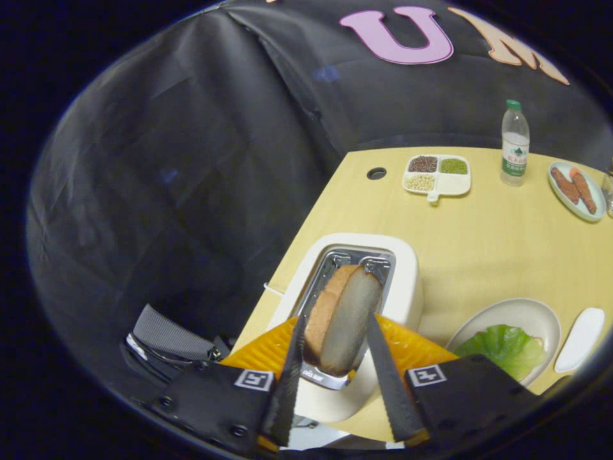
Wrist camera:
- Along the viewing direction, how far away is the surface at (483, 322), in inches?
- 7.1 in.
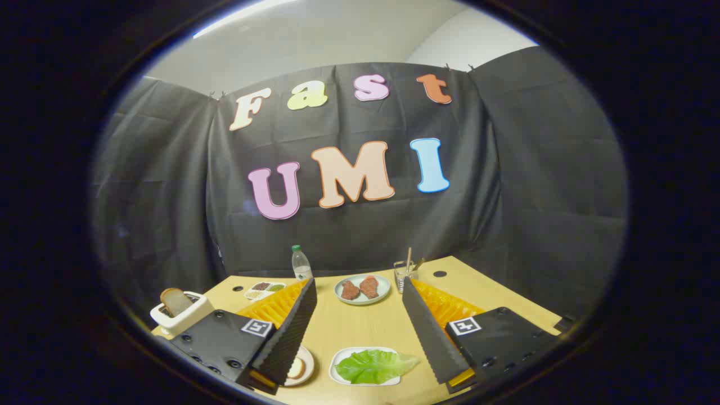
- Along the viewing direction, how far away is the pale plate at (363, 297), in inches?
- 23.5 in.
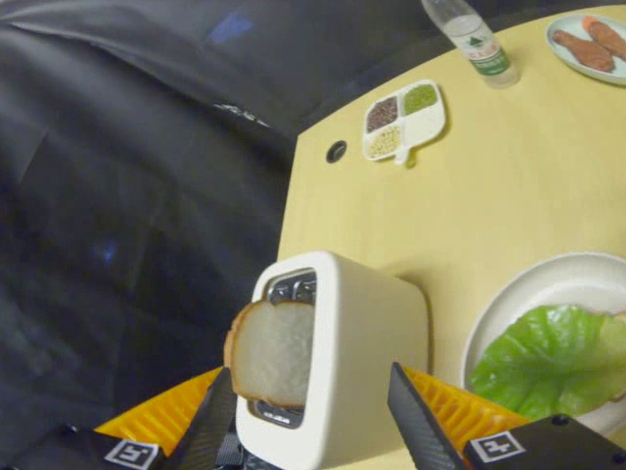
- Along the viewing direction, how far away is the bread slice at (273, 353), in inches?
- 8.0 in.
